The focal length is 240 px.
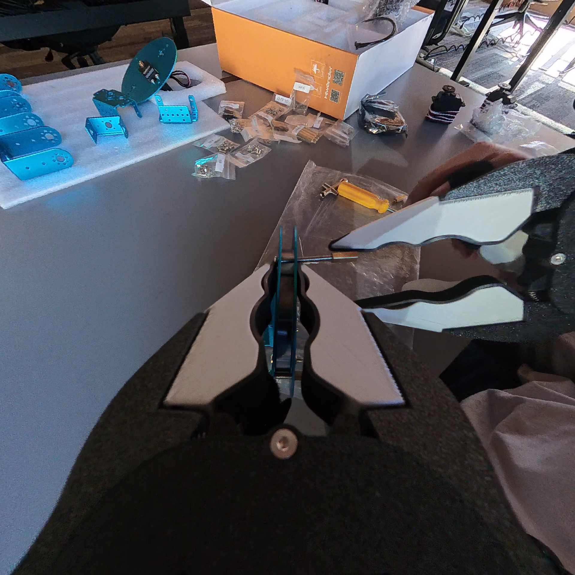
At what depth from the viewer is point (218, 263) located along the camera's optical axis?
266 millimetres

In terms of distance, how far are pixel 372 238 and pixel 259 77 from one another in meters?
0.481

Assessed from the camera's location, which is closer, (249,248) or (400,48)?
(249,248)

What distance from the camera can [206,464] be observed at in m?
0.048

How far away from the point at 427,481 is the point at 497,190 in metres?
0.139

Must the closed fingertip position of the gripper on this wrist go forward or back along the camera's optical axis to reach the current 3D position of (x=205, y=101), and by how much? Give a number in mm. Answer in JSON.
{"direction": "forward", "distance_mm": 270}

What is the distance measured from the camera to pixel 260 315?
98 mm

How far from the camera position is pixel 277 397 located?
0.206 metres

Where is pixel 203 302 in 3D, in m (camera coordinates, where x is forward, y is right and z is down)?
(0.243, -0.085, 0.016)

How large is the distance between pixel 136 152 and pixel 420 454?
0.439 m

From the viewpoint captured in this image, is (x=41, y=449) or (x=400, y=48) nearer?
(x=41, y=449)

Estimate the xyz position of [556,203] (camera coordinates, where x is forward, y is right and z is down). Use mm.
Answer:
(117, 131, -41)

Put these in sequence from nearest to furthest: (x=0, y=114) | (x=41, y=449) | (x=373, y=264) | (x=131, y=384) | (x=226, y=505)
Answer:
1. (x=226, y=505)
2. (x=131, y=384)
3. (x=41, y=449)
4. (x=373, y=264)
5. (x=0, y=114)

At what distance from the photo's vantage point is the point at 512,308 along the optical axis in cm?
13.7

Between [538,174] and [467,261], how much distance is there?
202mm

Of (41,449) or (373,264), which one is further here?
(373,264)

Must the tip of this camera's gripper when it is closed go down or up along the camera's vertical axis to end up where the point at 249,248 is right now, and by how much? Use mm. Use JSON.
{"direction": "up", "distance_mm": 31}

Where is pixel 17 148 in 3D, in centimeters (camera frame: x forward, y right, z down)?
(31.2, -35.0, -18.1)

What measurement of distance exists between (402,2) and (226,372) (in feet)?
2.299

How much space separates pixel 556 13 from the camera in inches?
59.64

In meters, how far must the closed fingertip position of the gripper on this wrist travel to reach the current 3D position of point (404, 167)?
0.329

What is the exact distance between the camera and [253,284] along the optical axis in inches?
4.34

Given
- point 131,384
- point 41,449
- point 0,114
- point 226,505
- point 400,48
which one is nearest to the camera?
point 226,505

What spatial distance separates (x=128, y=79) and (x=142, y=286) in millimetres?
399

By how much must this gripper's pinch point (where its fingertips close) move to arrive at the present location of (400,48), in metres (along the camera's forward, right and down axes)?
(0.291, 0.207, -0.424)

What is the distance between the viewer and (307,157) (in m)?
0.366

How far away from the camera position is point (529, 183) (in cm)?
11.7
